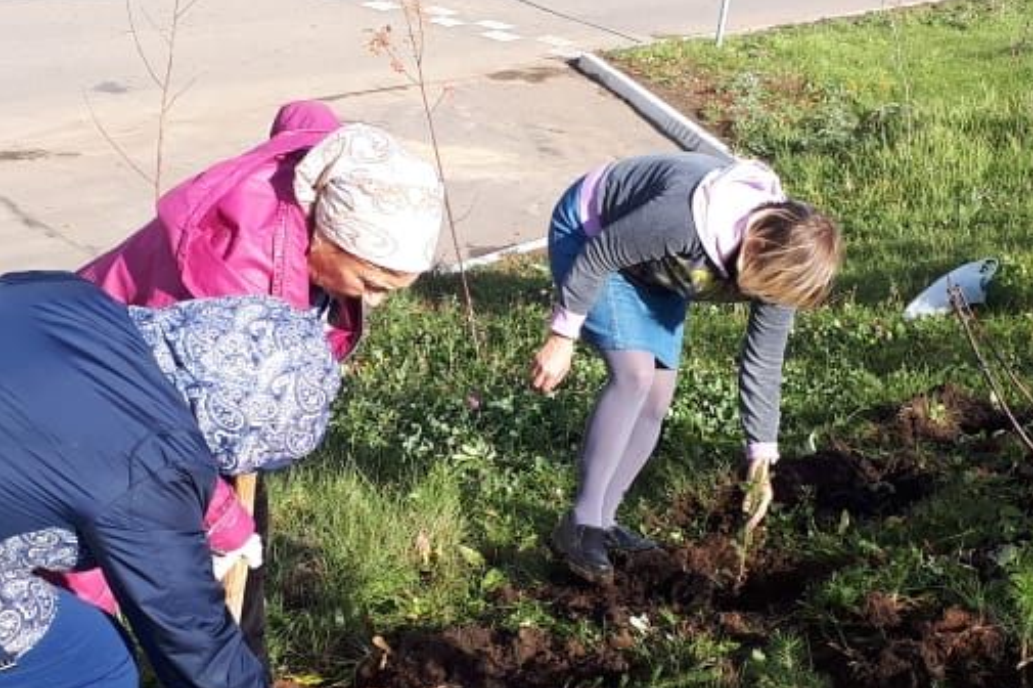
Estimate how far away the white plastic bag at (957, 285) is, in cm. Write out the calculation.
Endpoints: (907, 303), (994, 278)
Physical span ≈ 36.6 cm
Span in the image = √((994 - 907)² + (303 - 278)²) = 91 px
Focal length ≈ 1580 px
Depth = focal length × physical span / span in the image = 1580 × 36.6 / 91 = 635.5 cm
